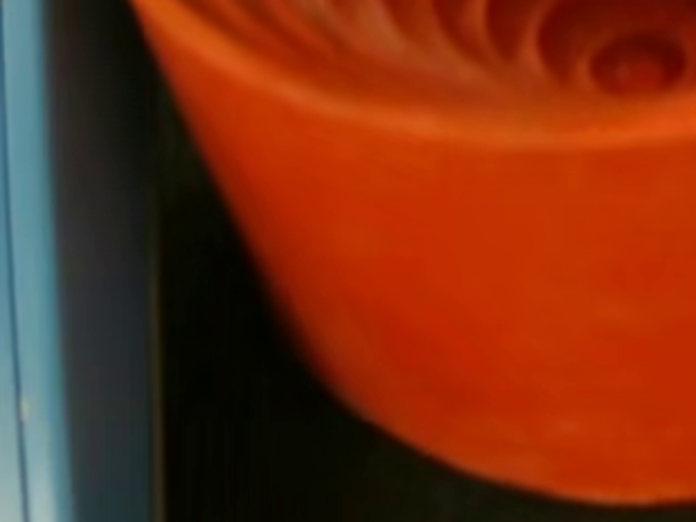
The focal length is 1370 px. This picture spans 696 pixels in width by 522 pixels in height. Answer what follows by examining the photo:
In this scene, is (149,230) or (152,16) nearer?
(152,16)

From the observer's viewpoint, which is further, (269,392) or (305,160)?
(269,392)

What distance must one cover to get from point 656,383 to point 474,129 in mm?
31

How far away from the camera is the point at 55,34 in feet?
0.37

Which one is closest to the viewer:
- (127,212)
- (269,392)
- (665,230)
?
(665,230)

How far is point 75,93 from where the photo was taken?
4.53 inches

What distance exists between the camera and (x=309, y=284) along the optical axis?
12.0cm

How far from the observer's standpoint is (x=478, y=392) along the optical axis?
11.8cm

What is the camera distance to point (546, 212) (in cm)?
9.6

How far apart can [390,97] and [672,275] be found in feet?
0.08

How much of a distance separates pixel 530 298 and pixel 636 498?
32 mm

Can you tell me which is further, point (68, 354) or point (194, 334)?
point (194, 334)

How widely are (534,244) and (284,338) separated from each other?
4.7cm

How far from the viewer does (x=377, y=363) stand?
123 millimetres

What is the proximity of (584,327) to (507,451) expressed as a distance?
23 mm

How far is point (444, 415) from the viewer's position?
4.89 inches

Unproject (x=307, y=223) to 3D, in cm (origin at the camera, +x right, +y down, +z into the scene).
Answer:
(-0.3, -0.3, 11.1)

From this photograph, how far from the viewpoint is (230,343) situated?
14.9 centimetres

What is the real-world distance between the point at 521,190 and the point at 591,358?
2.1 cm

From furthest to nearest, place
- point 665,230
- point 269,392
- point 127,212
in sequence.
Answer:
point 269,392, point 127,212, point 665,230

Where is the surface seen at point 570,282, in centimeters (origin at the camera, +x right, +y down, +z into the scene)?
(1.6, 0.2, 10.2)

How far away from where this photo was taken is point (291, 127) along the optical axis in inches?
3.98

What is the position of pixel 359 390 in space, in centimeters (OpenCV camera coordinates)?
(0.1, 1.2, 13.0)
